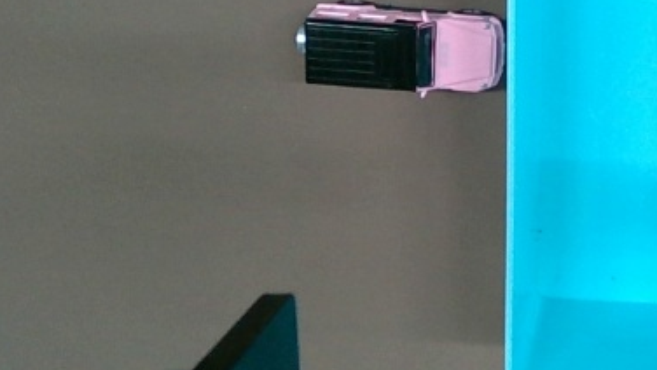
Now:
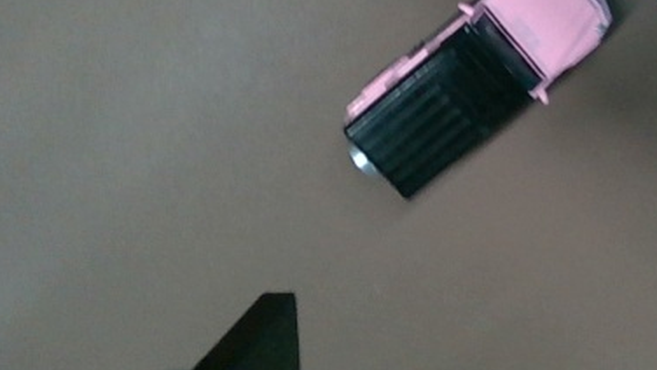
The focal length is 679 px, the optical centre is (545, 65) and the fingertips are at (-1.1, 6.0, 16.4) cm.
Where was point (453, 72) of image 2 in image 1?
[387, 42]
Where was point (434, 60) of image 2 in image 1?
[384, 28]
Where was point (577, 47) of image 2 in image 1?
[463, 84]
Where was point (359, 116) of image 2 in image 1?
[320, 19]
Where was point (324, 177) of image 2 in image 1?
[273, 23]
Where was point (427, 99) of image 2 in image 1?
[362, 43]
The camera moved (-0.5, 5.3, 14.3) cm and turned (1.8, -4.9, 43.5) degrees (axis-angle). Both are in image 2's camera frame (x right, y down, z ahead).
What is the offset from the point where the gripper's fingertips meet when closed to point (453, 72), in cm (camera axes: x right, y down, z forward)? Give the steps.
Match in image 1: (387, 42)
Lens distortion: small
Corrected for the turn = (387, 42) rotated by (-1.8, 4.9, -43.5) degrees = (476, 154)
Disparity in y = 154 - 72 = 82 px
Pixels from centre = 154 - 65 = 89 px
Depth = (focal length · move down - pixels from centre · move ahead) / disparity = (679 · 5.3 - 89 · 14.3) / 82 = (3598.7 - 1272.7) / 82 = 2326 / 82 = 28.4 cm
Right of the camera = (x - centre x) · depth / focal length = (453 - 545) · 28.4 / 679 = -3.8 cm
Down from the camera = (y - centre y) · depth / focal length = (72 - 65) · 28.4 / 679 = 0.3 cm
Offset = (right, down, depth) - fingertips = (-3.8, 0.3, 28.4) - (-1.1, 6.0, 16.4) = (-2.7, -5.7, 12.0) cm
Would closing now pinch that exact spot? no
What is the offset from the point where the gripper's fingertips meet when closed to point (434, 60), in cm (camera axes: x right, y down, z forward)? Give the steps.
Match in image 1: (384, 28)
Lens distortion: small
Corrected for the turn = (384, 28) rotated by (-1.8, 4.9, -43.5) degrees = (465, 146)
Disparity in y = 146 - 60 = 86 px
Pixels from centre = 146 - 65 = 81 px
Depth = (focal length · move down - pixels from centre · move ahead) / disparity = (679 · 5.3 - 81 · 14.3) / 86 = (3598.7 - 1158.3) / 86 = 2440.4 / 86 = 28.4 cm
Right of the camera = (x - centre x) · depth / focal length = (434 - 545) · 28.4 / 679 = -4.6 cm
Down from the camera = (y - centre y) · depth / focal length = (60 - 65) · 28.4 / 679 = -0.2 cm
Offset = (right, down, depth) - fingertips = (-4.6, -0.2, 28.4) - (-1.1, 6.0, 16.4) = (-3.5, -6.2, 12.0) cm
Would closing now pinch that exact spot? no
